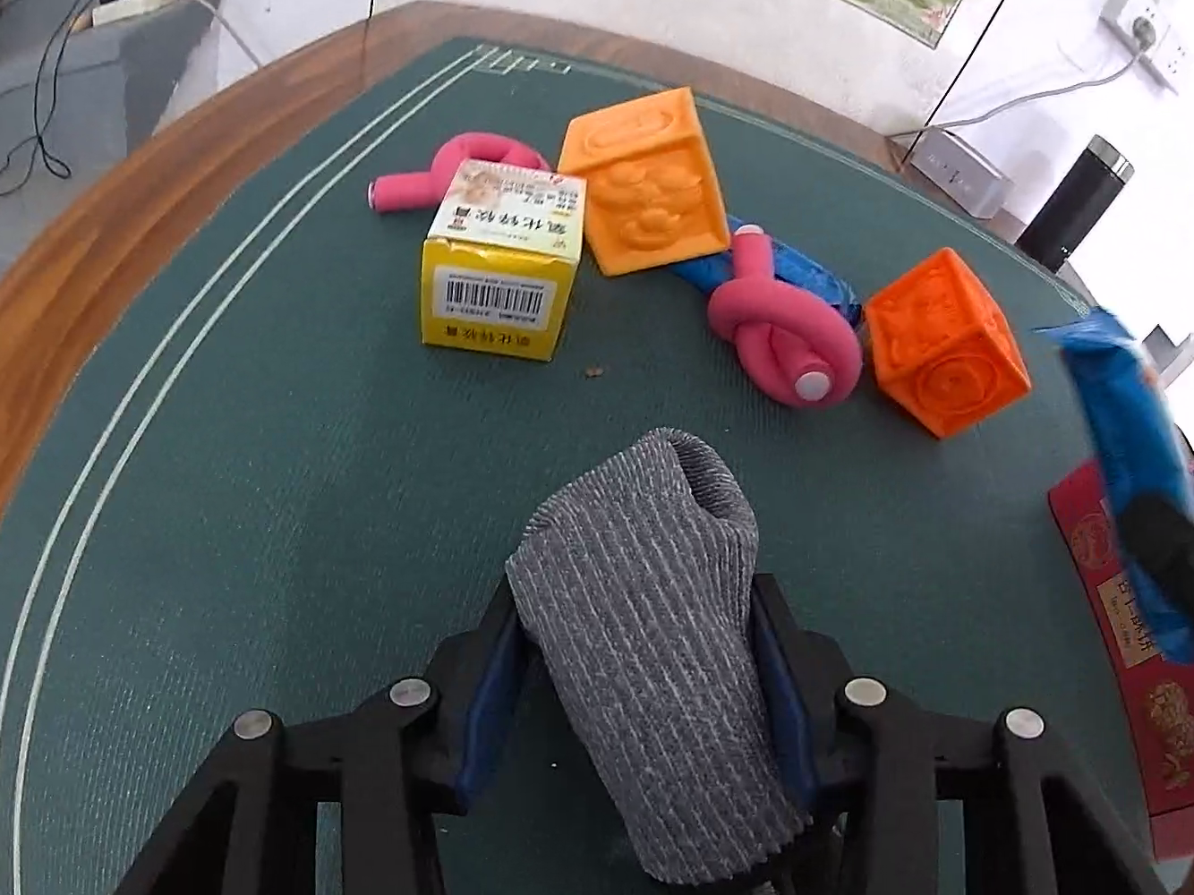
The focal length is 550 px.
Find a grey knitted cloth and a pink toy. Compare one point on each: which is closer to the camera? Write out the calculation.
Grey knitted cloth: pixel (632, 571), depth ≈ 9.7 cm
Pink toy: pixel (797, 345), depth ≈ 17.4 cm
Comparison: 9.7 < 17.4
Closer to the camera: grey knitted cloth
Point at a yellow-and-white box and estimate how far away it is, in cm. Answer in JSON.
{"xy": [503, 240], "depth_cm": 14.4}
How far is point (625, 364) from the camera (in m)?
0.192
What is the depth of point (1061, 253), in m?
0.513
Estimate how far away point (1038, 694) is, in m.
0.161
